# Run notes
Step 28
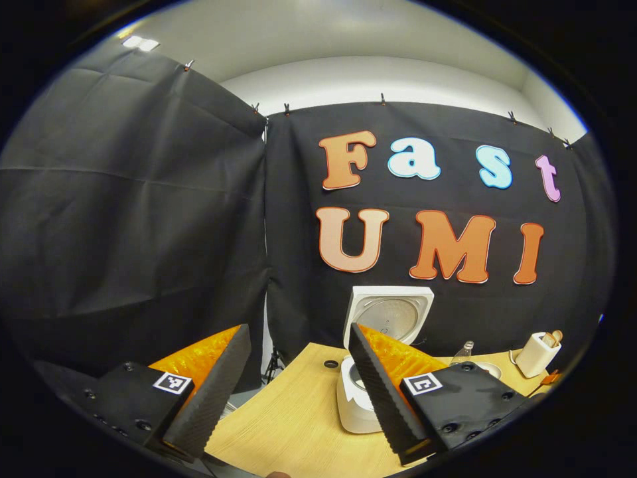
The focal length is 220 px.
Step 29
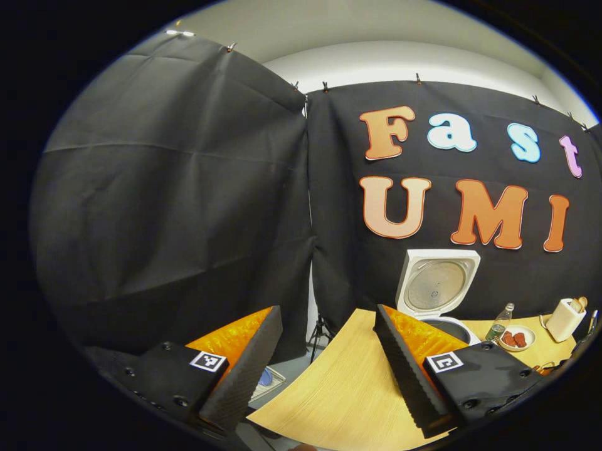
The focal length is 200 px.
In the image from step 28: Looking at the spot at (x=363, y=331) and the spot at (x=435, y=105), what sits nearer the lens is the spot at (x=363, y=331).
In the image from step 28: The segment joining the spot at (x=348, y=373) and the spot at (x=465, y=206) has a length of 0.798 m.
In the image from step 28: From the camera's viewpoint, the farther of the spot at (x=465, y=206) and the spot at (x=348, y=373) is the spot at (x=465, y=206).
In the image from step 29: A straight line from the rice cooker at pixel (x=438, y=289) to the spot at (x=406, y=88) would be 1.058 m long.
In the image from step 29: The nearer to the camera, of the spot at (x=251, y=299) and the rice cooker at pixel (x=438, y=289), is the rice cooker at pixel (x=438, y=289).
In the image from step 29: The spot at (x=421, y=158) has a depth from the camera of 0.711 m.
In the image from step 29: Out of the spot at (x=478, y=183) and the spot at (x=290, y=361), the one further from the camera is the spot at (x=290, y=361).
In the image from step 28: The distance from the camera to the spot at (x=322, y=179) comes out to 0.961 m.
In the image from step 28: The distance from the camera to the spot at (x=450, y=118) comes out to 0.719 m.
